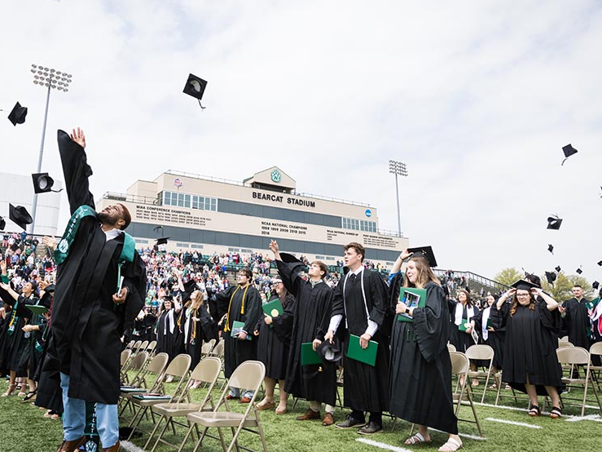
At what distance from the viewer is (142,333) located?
14.5 meters

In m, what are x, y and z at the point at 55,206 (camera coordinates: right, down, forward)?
(-21.56, -1.74, 38.76)

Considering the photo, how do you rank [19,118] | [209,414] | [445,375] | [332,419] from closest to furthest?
[209,414], [445,375], [332,419], [19,118]

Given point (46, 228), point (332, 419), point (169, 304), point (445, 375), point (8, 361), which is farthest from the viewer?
point (46, 228)

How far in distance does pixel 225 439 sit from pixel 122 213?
255 cm

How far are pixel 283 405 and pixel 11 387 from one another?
449 cm

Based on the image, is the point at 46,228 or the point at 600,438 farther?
the point at 46,228

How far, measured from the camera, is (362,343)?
5.02 metres

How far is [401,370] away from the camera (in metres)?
4.61

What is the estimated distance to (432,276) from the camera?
5.04 meters

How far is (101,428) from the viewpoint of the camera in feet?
11.0

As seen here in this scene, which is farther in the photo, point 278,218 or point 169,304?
point 278,218

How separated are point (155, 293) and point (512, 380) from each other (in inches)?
656

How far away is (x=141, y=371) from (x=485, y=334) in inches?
294

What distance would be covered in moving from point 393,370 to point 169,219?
33.0 m

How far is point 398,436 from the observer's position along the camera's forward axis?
4.89 m

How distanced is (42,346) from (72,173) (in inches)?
107

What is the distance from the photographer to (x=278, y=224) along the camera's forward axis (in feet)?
140

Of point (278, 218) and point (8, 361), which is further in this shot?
point (278, 218)

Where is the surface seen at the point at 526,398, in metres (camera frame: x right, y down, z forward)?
(3.59, 2.75, 7.61)

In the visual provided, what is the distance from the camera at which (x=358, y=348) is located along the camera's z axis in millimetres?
5142

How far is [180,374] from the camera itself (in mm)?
4808

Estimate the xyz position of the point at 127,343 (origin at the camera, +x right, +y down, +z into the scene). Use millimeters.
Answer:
(-5229, 3524, 13497)
